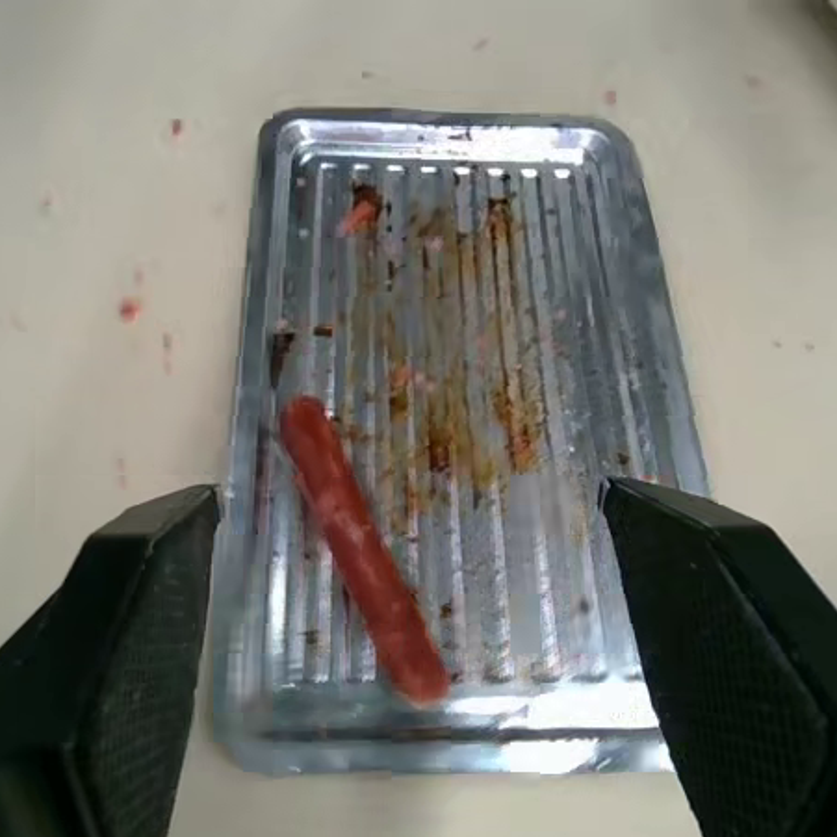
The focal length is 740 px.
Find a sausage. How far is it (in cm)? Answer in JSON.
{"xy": [405, 650], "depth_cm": 19.1}
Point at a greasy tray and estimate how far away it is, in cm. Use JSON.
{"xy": [455, 270], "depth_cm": 25.0}
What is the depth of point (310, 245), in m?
0.25
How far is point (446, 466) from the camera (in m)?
0.22
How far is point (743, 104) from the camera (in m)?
0.29
